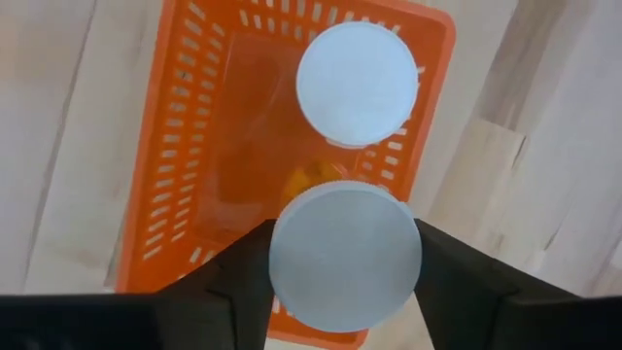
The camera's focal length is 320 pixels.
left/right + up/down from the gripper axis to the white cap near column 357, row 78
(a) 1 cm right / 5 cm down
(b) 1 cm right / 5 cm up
b
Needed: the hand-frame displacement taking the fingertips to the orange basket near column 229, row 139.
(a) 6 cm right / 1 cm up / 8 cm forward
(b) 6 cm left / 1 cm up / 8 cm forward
b
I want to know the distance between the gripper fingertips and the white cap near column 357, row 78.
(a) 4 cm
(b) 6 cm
b
